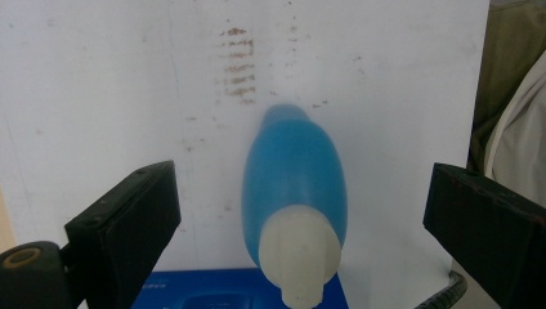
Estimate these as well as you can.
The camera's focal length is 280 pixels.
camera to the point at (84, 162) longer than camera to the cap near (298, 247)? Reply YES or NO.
YES
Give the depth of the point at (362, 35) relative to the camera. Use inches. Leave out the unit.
10.3
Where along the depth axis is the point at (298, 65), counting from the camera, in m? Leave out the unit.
0.264
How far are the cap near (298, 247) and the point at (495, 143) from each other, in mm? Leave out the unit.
378
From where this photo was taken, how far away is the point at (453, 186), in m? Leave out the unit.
0.082
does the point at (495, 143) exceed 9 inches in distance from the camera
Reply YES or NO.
YES
